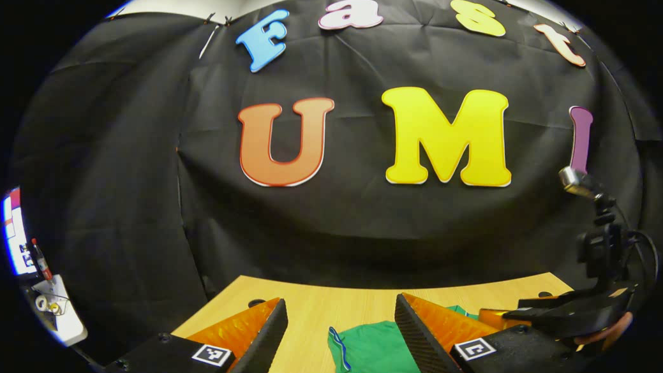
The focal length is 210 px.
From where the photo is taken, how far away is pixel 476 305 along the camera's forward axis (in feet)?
1.028

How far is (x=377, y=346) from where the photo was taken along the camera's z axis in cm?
24.8

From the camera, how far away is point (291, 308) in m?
0.382

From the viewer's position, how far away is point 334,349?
0.814ft

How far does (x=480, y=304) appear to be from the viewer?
313 mm

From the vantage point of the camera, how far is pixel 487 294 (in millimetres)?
351
